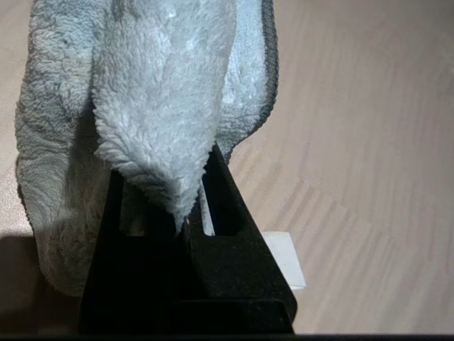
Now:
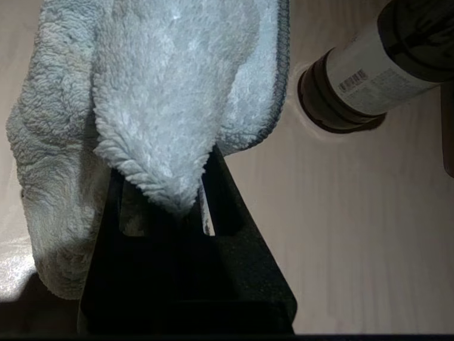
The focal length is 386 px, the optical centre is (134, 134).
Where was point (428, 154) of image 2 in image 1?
out of view
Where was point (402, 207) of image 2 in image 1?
out of view
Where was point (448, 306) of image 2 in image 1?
out of view
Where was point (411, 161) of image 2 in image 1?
out of view
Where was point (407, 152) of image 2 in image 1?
out of view
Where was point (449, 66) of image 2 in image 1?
out of view
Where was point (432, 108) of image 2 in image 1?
out of view
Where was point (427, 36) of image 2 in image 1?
out of view
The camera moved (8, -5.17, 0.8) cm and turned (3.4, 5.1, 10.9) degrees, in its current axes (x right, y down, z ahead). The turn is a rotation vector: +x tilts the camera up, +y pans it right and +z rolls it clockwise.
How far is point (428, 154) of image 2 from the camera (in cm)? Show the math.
In image 1: out of view, so can't triangulate
Depth ≈ 34.7 cm
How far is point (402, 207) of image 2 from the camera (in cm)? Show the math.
In image 1: out of view, so can't triangulate
Depth ≈ 32.2 cm
